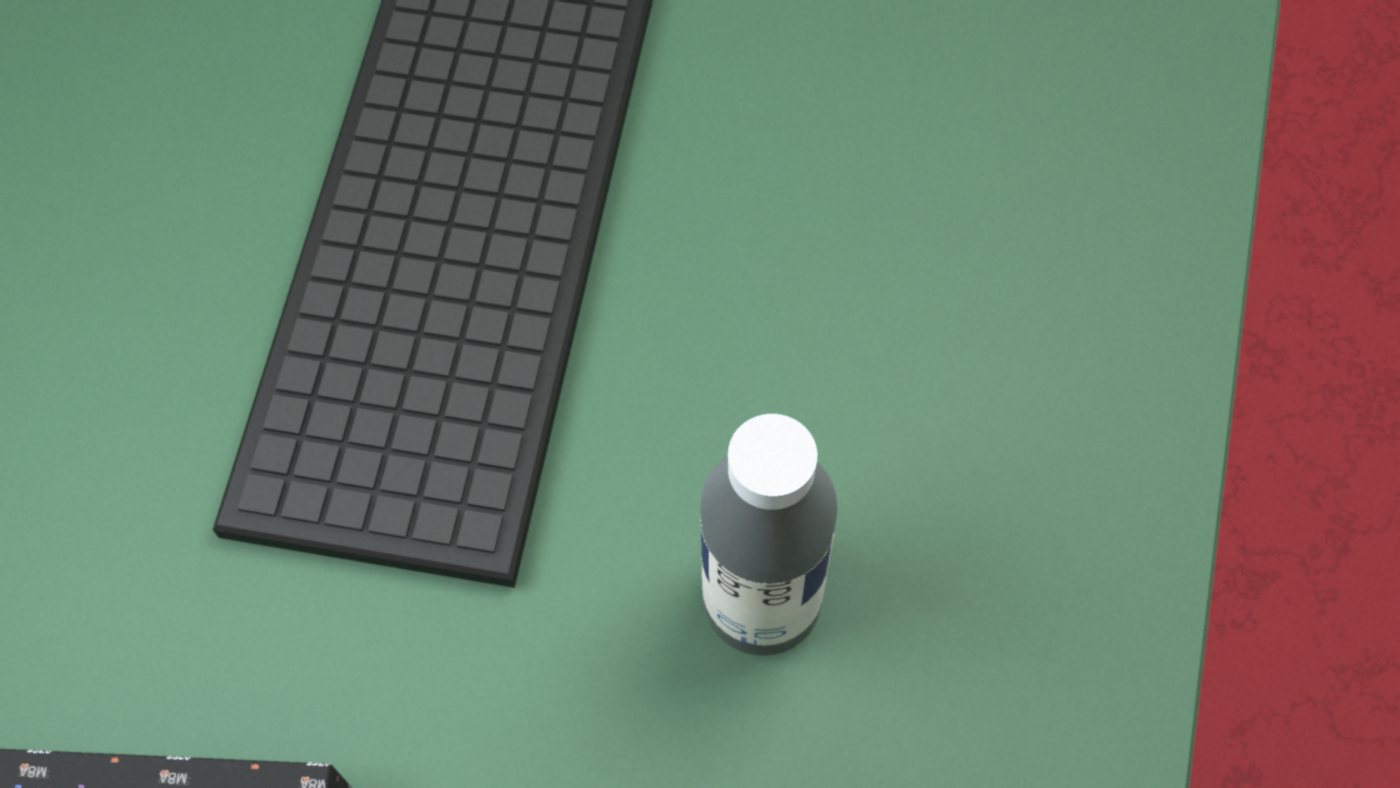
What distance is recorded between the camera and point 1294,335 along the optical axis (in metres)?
1.802

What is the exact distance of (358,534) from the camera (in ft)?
2.355

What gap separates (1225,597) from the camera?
1.680m

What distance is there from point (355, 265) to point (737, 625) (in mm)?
246

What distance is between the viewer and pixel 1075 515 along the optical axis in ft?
2.405

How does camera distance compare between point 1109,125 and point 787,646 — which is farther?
point 1109,125

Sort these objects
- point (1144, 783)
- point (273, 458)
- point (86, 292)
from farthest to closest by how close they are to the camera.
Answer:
point (86, 292) → point (273, 458) → point (1144, 783)

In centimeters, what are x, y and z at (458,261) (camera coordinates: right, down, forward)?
(-10.9, -6.0, 77.1)

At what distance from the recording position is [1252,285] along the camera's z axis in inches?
71.99

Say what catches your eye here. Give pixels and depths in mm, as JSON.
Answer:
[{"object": "bottle", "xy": [766, 537], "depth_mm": 599}]

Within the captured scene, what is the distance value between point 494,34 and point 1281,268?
1.247 m

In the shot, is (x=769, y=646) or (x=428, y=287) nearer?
(x=769, y=646)

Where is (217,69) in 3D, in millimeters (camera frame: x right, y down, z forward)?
(-237, -159, 837)

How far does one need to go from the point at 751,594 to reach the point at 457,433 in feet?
0.546

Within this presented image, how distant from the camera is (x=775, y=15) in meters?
0.847

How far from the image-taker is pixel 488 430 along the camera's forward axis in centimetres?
73.4

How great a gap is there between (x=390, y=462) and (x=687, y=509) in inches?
5.06

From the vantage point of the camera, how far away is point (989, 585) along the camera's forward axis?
28.35 inches
